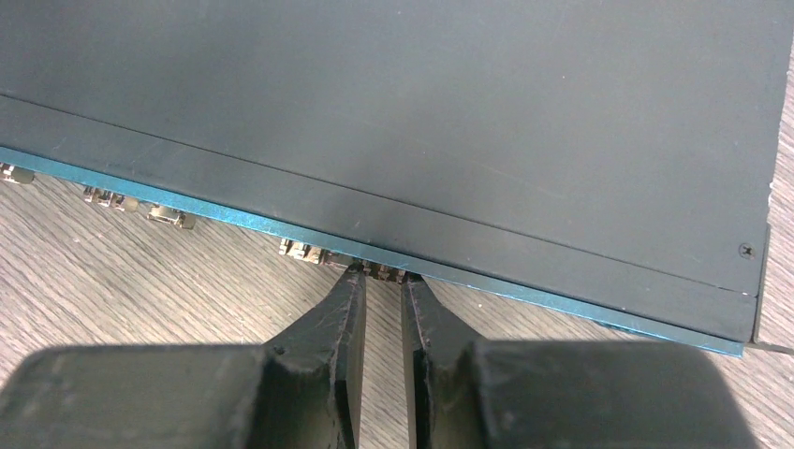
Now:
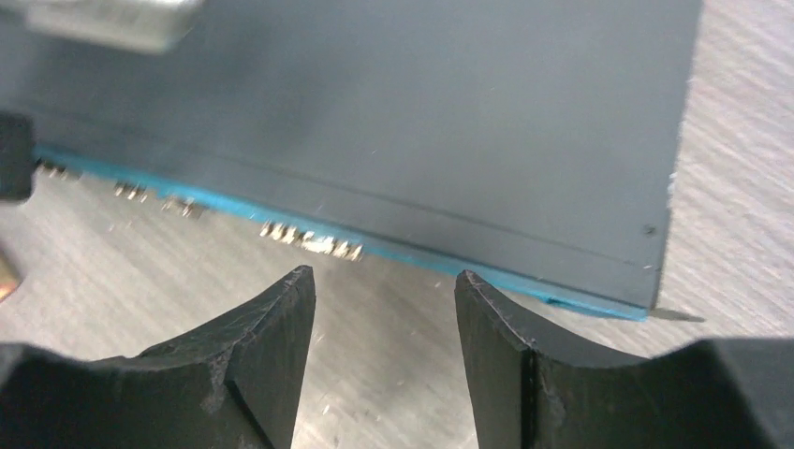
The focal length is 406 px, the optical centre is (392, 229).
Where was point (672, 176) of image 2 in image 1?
[771, 186]
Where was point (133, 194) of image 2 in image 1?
[106, 203]
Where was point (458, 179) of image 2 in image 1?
[523, 187]
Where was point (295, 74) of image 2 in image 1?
[316, 51]
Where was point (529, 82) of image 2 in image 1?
[604, 69]
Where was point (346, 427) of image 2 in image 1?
out of view
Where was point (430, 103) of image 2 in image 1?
[486, 92]
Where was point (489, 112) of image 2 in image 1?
[557, 105]
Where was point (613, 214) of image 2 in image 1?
[704, 231]
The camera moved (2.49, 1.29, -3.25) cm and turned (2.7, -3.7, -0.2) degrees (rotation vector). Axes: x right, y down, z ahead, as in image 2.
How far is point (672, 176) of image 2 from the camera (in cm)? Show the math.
Same point in image 1: (771, 186)
Lens distortion: small
Without the rotation = (771, 186) rotated by (-2.7, 3.7, 0.2) degrees = (822, 205)
Disparity in x = 822 - 672 = 150 px
Pixels from centre = 822 - 392 = 430 px
Depth = (focal length × move right - pixels from centre × move ahead) / disparity = (406 × 2.49 - 430 × (-3.25)) / 150 = (1010.94 - (-1397.5)) / 150 = 2408.44 / 150 = 16.1 cm
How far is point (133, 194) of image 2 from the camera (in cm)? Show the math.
Same point in image 1: (106, 203)
Lens distortion: small
Without the rotation = (106, 203) rotated by (-2.7, 3.7, 0.2) degrees = (144, 222)
Disparity in y = 222 - 194 = 28 px
Pixels from centre = 222 - 229 = -7 px
Depth = (focal length × move down - pixels from centre × move ahead) / disparity = (406 × 1.29 - (-7) × (-3.25)) / 28 = (523.74 - 22.75) / 28 = 500.99 / 28 = 17.9 cm
